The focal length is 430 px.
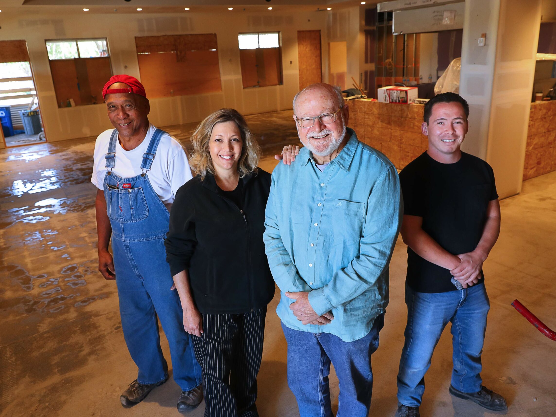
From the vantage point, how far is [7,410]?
258cm

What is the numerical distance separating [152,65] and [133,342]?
11896 millimetres

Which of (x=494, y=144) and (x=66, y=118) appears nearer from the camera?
(x=494, y=144)

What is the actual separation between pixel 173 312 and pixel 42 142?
1137cm

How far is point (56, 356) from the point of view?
3.07 m

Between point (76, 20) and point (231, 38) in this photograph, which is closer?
point (76, 20)

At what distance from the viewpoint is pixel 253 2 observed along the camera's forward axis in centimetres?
1121

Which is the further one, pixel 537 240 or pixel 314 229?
pixel 537 240

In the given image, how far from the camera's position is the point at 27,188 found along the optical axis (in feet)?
24.8

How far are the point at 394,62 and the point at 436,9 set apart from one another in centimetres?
479

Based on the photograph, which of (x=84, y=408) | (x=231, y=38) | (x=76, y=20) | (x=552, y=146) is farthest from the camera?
(x=231, y=38)

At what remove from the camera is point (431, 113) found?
2.01 m

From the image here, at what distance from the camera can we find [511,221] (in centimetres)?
488

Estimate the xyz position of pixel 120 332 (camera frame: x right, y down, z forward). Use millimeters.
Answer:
(-1200, 947, 3289)

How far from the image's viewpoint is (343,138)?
1.68 metres

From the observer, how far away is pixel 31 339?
329 cm

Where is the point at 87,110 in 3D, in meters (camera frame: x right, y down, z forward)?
(-5.38, -2.77, 12.19)

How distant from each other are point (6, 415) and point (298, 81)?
14.2m

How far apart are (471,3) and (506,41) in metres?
0.58

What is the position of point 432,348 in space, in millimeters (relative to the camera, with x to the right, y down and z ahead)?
(759, 687, 2128)

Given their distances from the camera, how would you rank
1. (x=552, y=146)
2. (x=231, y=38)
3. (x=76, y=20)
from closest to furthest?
(x=552, y=146) → (x=76, y=20) → (x=231, y=38)

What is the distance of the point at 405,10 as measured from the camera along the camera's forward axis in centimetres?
841

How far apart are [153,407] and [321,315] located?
1.41 meters
